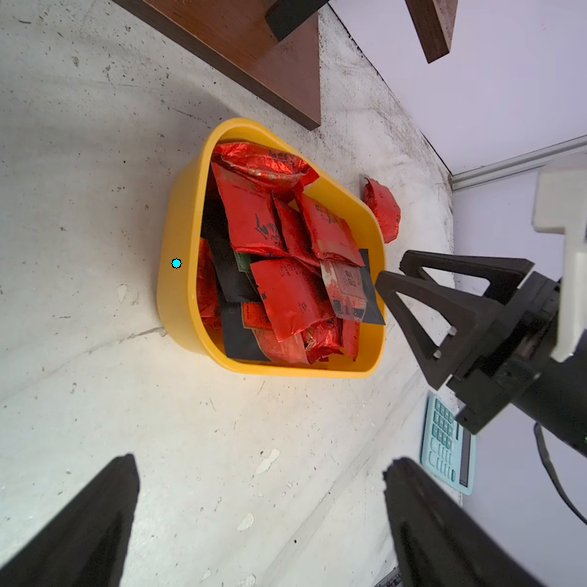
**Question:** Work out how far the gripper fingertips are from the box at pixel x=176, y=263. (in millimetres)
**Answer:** approx 134 millimeters

